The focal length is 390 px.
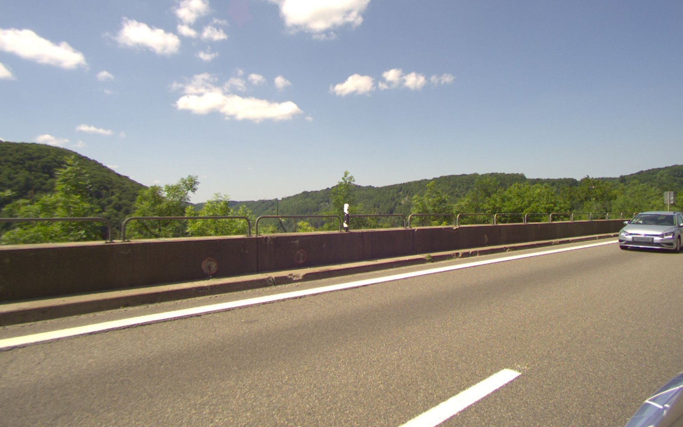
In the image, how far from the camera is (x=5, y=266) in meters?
5.45

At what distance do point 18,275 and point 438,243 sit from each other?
32.6 ft

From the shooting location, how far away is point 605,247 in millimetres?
14711

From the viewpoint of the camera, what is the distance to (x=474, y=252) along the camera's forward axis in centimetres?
1217

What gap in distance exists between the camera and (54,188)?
397 inches

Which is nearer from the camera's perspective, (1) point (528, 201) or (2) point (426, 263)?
(2) point (426, 263)

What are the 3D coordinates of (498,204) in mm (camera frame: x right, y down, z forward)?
(11071, -635, 27707)

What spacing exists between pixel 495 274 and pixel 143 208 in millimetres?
12954

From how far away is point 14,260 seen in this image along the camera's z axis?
18.0ft

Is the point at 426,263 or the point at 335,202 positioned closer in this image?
the point at 426,263

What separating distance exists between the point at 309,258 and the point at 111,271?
3903mm

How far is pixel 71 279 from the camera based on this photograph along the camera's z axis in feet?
19.4

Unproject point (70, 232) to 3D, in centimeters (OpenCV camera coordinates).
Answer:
(-688, 46, 1000)

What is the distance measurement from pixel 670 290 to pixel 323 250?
263 inches

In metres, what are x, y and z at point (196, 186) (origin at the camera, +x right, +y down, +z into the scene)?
(-5.94, -1.06, 16.11)

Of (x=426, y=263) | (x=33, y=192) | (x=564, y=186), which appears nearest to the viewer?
(x=426, y=263)

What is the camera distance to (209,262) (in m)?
7.31

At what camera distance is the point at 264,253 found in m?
8.08

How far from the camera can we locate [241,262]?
7750 millimetres

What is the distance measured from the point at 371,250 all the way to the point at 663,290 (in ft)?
19.4

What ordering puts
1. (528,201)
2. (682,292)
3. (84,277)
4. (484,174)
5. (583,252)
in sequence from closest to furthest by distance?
(84,277)
(682,292)
(583,252)
(528,201)
(484,174)

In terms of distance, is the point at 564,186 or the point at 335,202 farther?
the point at 564,186

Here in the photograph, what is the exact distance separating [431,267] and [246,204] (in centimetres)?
776
